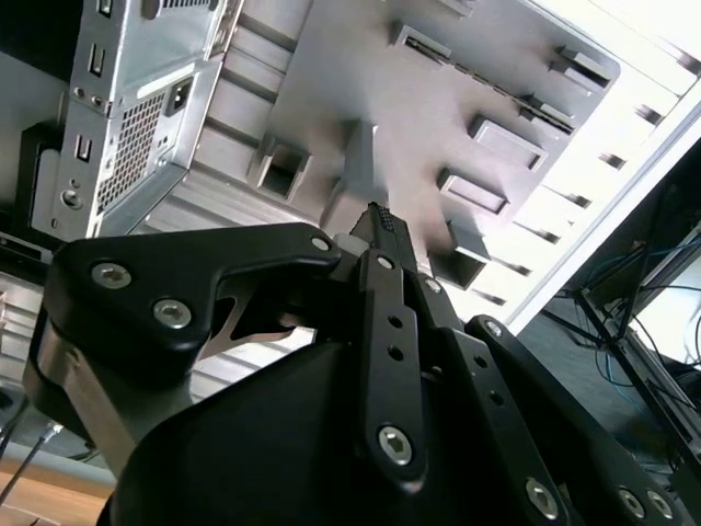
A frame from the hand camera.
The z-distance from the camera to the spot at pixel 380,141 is 34 cm.
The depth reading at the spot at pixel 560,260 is 40 cm.
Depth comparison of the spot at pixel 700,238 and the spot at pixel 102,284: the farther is the spot at pixel 700,238.
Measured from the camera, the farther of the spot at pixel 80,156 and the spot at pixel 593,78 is the spot at pixel 593,78.
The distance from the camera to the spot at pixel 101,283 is 7 cm.
